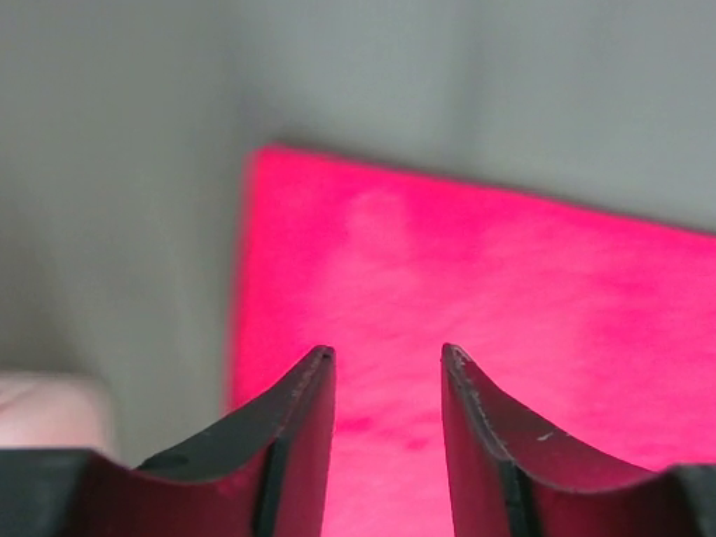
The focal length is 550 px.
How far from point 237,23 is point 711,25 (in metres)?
0.166

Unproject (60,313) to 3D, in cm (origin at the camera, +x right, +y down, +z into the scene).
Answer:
(-11.7, 1.8, 21.9)

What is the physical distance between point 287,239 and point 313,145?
3.6 centimetres

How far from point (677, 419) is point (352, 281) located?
0.542 feet

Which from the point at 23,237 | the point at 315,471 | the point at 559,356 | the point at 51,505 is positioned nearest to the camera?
the point at 51,505

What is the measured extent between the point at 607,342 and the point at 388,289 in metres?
0.098

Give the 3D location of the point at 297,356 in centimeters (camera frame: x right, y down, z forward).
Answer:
(-2.5, 3.6, 22.5)

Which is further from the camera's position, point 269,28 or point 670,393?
point 670,393

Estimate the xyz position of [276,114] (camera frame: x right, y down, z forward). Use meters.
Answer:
(-0.029, -0.055, 0.197)

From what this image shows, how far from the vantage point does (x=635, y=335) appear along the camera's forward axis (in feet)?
0.743

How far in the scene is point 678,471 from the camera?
1.30 inches

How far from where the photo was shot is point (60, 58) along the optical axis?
0.189 meters

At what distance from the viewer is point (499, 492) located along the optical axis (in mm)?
70

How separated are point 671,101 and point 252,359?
0.190m

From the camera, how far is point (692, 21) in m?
0.190

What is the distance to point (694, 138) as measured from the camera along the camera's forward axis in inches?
8.02

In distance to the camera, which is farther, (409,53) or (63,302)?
(63,302)

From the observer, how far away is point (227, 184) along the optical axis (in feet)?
0.673

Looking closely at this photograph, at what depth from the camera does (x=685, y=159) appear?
0.206m

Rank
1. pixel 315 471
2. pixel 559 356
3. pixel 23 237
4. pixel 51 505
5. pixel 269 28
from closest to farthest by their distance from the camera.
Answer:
1. pixel 51 505
2. pixel 315 471
3. pixel 269 28
4. pixel 23 237
5. pixel 559 356

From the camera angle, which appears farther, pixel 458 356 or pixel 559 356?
pixel 559 356

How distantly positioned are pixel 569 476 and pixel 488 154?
15.6cm

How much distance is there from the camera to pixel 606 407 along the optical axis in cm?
23.8
